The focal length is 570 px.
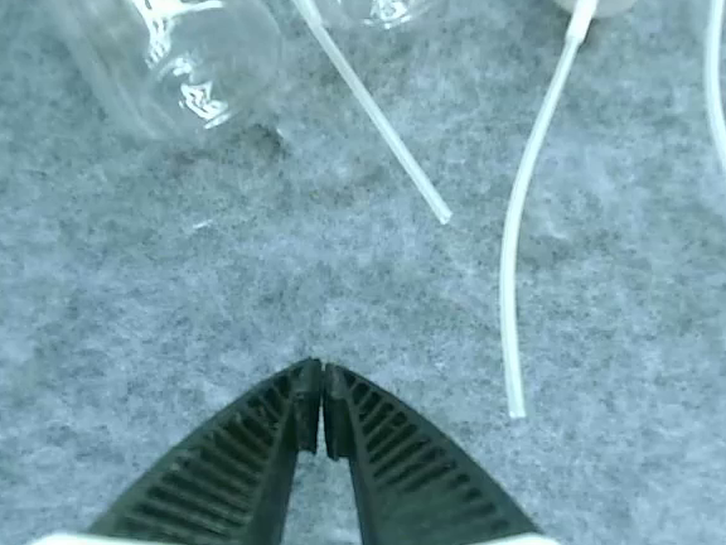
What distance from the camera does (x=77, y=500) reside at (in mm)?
131

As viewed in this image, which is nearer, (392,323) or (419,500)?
(419,500)

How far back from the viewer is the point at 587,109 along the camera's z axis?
144 mm

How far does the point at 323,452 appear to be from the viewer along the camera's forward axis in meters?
0.132

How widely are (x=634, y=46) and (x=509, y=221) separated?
5.7 centimetres

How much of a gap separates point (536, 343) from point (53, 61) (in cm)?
14.1

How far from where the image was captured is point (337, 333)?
0.447ft

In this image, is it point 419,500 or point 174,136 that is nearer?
point 419,500

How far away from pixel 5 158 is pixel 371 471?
121 mm

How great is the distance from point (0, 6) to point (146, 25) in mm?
40

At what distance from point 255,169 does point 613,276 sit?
9.2 cm

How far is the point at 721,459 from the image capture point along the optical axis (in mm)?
132

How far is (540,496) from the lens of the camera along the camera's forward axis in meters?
0.131

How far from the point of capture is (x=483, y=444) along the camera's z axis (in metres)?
0.133

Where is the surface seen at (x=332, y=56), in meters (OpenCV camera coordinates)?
(-0.008, -0.056, 0.146)

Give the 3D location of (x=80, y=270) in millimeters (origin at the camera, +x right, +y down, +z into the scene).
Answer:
(-69, 0, 139)

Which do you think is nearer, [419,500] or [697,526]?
[419,500]

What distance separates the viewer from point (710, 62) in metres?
0.145

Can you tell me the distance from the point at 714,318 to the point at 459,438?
2.66 inches

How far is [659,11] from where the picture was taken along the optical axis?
0.148m

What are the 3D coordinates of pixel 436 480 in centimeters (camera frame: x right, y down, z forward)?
(1.2, 3.3, 9.1)
